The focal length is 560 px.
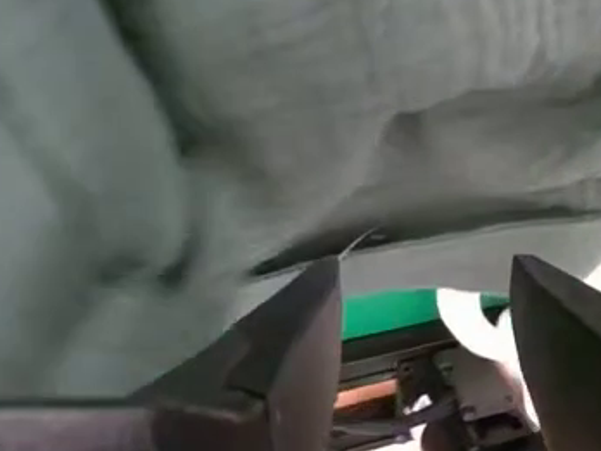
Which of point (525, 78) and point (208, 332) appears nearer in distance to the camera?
point (525, 78)

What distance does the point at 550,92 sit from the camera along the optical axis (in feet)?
0.477

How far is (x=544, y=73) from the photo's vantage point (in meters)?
0.138

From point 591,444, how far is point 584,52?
10.3 centimetres

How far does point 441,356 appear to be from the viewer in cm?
28.6

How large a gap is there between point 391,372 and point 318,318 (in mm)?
233

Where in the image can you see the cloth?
(342, 80)

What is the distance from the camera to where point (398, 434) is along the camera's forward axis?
1.059 feet

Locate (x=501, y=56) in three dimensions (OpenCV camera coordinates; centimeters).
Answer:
(5.0, -4.2, 13.1)

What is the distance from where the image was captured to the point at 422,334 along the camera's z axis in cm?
29.3

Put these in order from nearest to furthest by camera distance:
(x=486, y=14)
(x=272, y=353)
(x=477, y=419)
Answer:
1. (x=272, y=353)
2. (x=486, y=14)
3. (x=477, y=419)

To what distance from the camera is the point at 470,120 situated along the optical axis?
0.154m

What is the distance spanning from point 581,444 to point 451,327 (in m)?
0.208

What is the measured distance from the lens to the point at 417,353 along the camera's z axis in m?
0.292

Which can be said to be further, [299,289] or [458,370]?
[458,370]

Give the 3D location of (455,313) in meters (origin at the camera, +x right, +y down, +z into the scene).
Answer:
(0.078, 0.044, 0.275)

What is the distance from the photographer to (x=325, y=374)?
88mm
